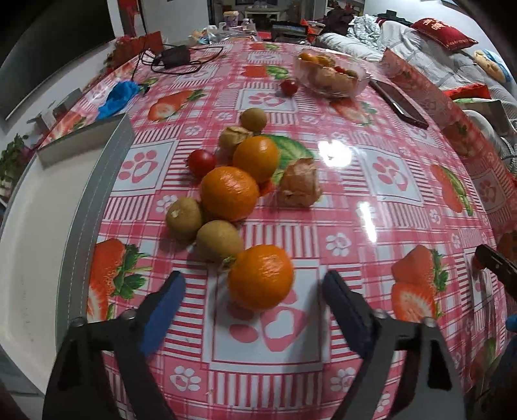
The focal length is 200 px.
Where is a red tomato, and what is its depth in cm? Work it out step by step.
Pixel: (202, 162)
Edge pixels: (189, 171), (211, 152)
Size in the image = √((211 - 189)² + (171 - 152)²) = 29 px
Physical size ≈ 2.3 cm
Depth = focal length · physical size / size in the image = 200 · 2.3 / 29 = 15.9 cm
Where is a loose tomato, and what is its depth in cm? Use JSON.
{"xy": [288, 86], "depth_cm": 21.8}
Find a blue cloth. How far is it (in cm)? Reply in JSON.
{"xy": [120, 97], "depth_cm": 24.0}
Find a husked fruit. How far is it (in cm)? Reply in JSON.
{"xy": [299, 185], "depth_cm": 13.1}
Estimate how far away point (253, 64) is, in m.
0.30
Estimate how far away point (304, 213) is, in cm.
14.1
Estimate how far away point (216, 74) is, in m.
0.27
